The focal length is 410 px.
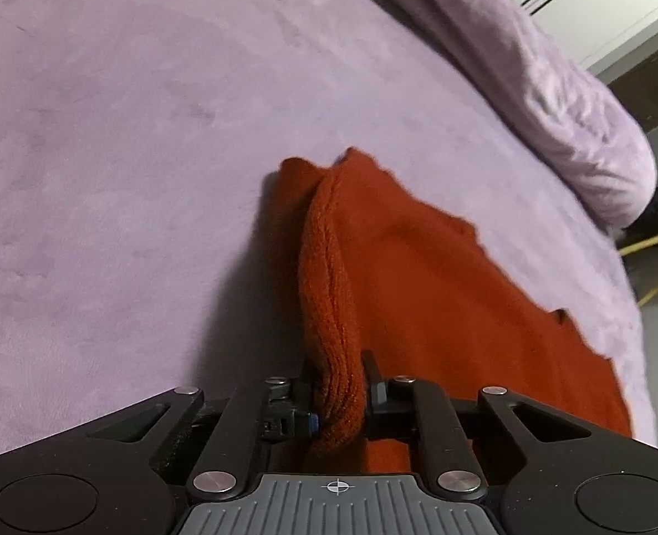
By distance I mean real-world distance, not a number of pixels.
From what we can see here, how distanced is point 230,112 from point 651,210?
2.519 metres

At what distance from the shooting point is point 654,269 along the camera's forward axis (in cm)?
185.1

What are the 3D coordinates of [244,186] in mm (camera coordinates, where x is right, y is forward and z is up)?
(-45, 215, 43)

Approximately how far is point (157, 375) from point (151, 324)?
0.068 feet

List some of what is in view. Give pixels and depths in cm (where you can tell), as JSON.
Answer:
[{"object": "rust-red knitted garment", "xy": [446, 295]}, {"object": "lilac bed sheet", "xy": [58, 117], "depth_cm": 15.8}]

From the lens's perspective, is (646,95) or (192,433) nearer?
(192,433)

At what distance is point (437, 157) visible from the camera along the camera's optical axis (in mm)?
381

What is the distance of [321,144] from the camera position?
0.901 feet

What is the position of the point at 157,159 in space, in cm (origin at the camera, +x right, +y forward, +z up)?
(-8.4, 18.6, 5.3)

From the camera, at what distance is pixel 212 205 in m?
0.196

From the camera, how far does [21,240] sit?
0.128m

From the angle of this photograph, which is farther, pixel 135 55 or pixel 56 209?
pixel 135 55

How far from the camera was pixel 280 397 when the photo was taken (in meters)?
0.105

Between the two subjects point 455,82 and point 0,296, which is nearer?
point 0,296

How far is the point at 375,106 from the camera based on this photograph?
0.353m

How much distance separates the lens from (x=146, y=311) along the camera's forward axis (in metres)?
0.153

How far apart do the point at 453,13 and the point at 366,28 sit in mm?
207

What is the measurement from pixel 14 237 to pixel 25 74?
0.097 metres
